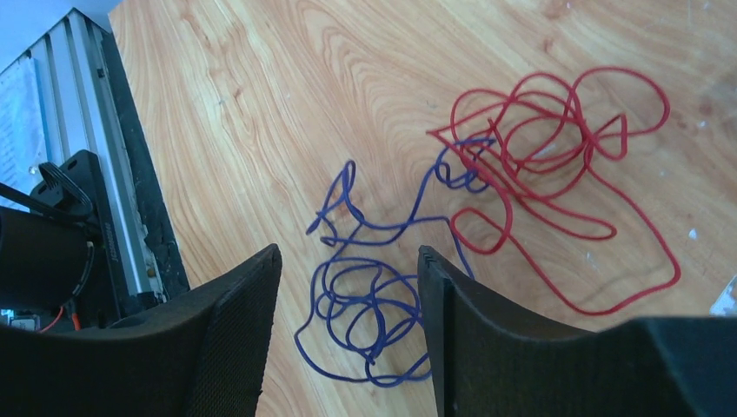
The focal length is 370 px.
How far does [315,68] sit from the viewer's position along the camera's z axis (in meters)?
0.258

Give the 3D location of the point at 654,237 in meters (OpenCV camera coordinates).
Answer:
(0.124, 0.013, 0.159)

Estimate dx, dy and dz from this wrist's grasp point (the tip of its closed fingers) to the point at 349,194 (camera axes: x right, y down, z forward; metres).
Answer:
(-0.003, -0.027, 0.069)

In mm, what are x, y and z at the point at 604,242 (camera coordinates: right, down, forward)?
(107, 16, 165)

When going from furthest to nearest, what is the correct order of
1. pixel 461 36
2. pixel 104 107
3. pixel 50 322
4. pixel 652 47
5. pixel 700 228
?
pixel 104 107
pixel 50 322
pixel 461 36
pixel 652 47
pixel 700 228

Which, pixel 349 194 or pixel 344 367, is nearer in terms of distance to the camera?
pixel 344 367

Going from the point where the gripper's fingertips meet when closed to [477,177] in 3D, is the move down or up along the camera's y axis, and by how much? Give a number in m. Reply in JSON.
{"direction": "up", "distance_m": 0.034}

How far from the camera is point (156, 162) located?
0.944 ft

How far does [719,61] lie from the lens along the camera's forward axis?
6.70 inches

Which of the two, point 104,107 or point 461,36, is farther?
point 104,107

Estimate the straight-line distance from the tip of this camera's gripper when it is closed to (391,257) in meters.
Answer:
0.053

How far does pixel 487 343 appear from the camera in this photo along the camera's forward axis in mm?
66

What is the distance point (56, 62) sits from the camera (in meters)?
0.389

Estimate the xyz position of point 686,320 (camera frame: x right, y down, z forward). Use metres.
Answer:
(0.030, 0.011, 0.034)

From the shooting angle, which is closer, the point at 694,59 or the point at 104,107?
the point at 694,59

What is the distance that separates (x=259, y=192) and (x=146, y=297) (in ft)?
0.360

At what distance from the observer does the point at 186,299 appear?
91mm

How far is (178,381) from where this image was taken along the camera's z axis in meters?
0.066

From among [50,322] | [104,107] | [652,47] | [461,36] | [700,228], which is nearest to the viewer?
[700,228]

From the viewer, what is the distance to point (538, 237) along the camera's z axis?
17.5 centimetres

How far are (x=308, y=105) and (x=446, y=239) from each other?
0.425ft

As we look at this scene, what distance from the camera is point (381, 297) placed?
193 millimetres

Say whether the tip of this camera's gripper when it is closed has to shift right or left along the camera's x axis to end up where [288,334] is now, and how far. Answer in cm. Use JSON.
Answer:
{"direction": "left", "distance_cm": 3.6}

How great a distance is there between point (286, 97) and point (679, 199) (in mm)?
227

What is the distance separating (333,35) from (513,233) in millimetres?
182

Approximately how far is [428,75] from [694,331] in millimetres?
211

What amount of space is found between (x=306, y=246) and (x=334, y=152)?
2.36 inches
